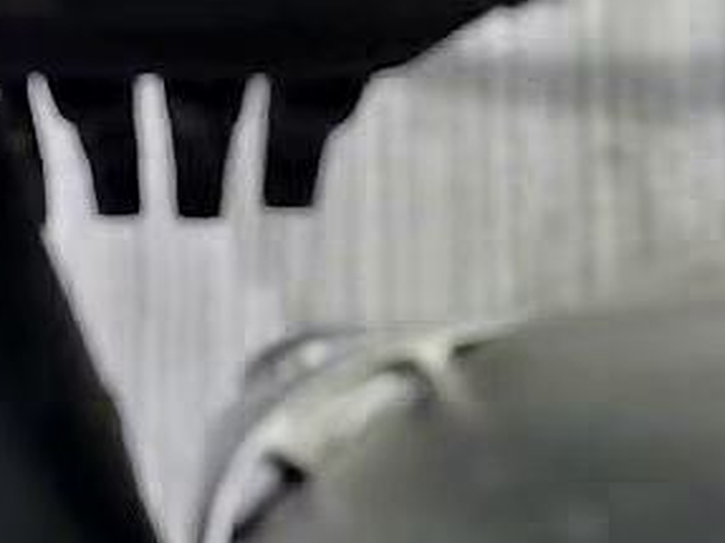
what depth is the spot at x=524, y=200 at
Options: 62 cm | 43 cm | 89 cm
62 cm
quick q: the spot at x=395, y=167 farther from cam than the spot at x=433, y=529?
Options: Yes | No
Yes
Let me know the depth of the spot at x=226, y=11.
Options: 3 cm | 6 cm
6 cm
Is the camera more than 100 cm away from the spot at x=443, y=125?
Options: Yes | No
No
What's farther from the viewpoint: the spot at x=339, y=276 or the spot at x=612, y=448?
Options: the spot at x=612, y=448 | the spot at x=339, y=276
the spot at x=339, y=276
